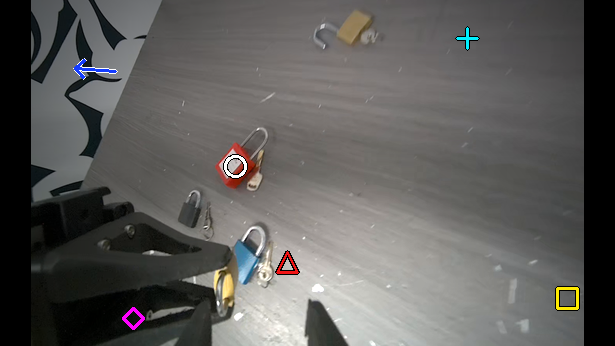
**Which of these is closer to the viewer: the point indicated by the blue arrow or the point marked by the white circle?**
The point marked by the white circle.

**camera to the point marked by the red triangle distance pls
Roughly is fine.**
Approx. 30 centimetres.

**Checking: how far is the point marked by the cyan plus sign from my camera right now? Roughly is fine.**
Approx. 29 centimetres.

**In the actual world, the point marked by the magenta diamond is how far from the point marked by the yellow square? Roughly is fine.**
Approx. 29 centimetres.

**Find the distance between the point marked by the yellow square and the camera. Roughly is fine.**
Approx. 22 centimetres.

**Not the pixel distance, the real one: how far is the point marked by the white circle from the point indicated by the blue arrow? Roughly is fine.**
Approx. 52 centimetres.

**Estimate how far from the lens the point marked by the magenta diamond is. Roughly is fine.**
Approx. 13 centimetres.

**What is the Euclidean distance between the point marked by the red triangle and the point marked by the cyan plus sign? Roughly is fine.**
Approx. 29 centimetres.

